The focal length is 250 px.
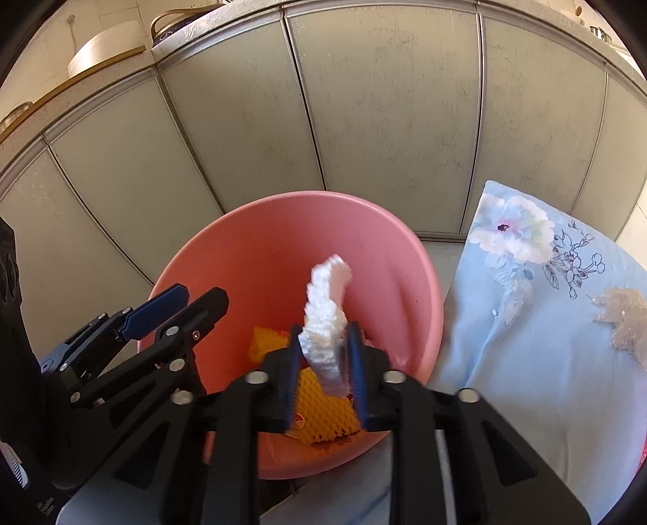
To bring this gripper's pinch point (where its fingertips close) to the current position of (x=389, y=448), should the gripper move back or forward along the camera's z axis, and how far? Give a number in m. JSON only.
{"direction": "back", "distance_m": 0.038}

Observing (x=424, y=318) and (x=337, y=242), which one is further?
(x=337, y=242)

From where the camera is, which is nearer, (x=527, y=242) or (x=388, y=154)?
(x=527, y=242)

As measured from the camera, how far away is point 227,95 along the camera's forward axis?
0.47 m

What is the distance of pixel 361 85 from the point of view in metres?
0.42

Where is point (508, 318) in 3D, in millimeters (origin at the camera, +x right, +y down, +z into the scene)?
(108, 31, 115)

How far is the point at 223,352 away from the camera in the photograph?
0.782ft

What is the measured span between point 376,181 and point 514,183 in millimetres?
387

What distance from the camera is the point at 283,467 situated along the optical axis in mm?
88

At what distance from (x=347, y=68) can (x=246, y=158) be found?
0.37 m

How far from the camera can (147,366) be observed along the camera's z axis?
77 mm

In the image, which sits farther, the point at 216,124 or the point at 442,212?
the point at 442,212

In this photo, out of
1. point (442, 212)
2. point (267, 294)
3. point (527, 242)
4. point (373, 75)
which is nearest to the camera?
point (527, 242)

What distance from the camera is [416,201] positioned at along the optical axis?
2.070 ft

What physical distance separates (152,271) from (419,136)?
2.390 feet

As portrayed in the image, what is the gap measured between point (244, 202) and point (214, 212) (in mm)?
110

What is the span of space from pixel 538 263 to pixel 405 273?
0.342 feet

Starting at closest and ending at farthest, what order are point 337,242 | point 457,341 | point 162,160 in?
point 457,341 < point 337,242 < point 162,160

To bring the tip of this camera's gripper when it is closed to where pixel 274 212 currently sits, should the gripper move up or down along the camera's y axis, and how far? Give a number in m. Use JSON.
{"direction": "up", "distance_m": 0.088}

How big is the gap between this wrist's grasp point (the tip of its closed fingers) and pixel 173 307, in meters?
0.10

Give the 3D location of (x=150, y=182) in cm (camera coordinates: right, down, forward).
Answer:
(-44.2, -21.3, 49.2)

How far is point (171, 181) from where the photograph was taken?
563 millimetres

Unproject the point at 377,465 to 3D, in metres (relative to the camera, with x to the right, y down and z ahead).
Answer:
(0.025, 0.094, 0.087)

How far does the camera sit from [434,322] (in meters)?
0.12

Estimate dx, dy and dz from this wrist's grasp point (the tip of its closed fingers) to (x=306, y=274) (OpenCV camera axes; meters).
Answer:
(-0.021, -0.028, 0.148)

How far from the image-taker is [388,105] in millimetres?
444

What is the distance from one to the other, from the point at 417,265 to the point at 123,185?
615mm
